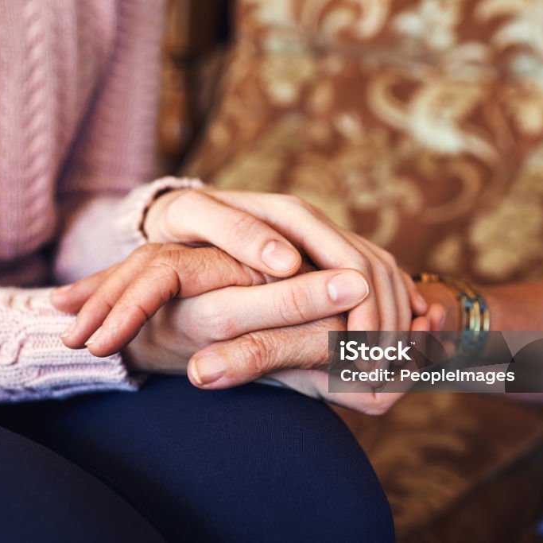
As seen in the photo, which lies farther from the camera: the gold bracelet at (467, 319) or pixel (488, 458)? Answer in JSON. Answer: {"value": "pixel (488, 458)"}
Let me know the depth of pixel (20, 312). Measure in mm. Answer in JSON. Answer: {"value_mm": 516}
Could you tell me how far apart pixel (20, 312) and the gold bracelet at (467, 319) really are? Measure in mm. Answer in JSON. Answer: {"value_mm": 253}
the camera and pixel (269, 390) more than 1100 mm apart? Answer in JSON. Answer: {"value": false}
I want to know how far pixel (337, 451) is from the camera. Measure in mm. Answer in JSON. Answer: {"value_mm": 497}
Roughly how far is pixel (337, 451) from pixel (488, 458) in the actual scene? Measure in mm. Answer in JSON. Answer: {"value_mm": 260}
